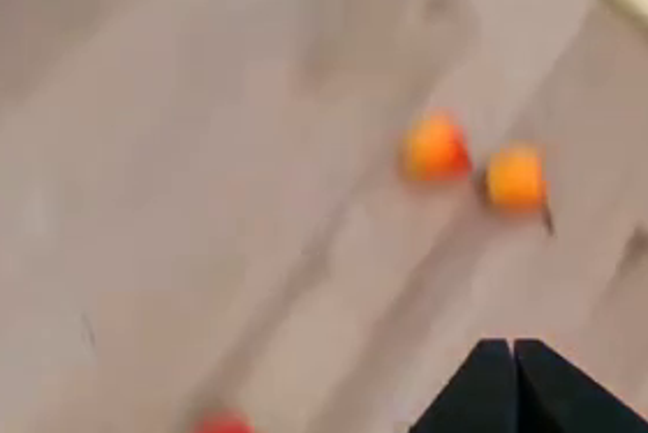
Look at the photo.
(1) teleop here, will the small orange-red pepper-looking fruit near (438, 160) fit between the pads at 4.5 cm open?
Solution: Yes
